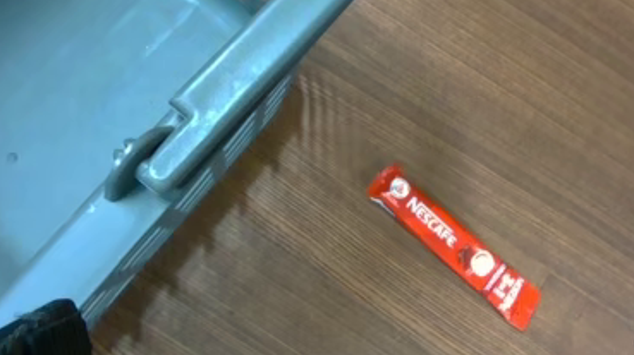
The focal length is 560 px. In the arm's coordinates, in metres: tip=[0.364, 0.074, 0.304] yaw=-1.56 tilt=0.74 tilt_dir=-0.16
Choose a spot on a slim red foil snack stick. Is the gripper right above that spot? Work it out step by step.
Slim red foil snack stick: at (512, 295)
Spot straight below the gripper: (295, 298)
Gap right in the image ≈ 0.163 m
Gap up in the image ≈ 0.002 m
Image right, in the arm's axes = (cos(yaw), sin(yaw)) = (cos(-1.56), sin(-1.56)) = (0.011, -1.000)
Image up, in the arm's axes = (-sin(yaw), cos(yaw)) = (1.000, 0.011)
Move = gap right × image right + gap up × image up = 0.163 × (0.011, -1.000) + 0.002 × (1.000, 0.011) = (0.004, -0.163) m
Goal = tip + move = (0.364, 0.074) + (0.004, -0.163) = (0.368, -0.089) m
Length of the move = √(0.004² + (-0.163)²) = 0.163 m
Lined up (within 0.02 m)? 0.163 ≥ 0.02, so no
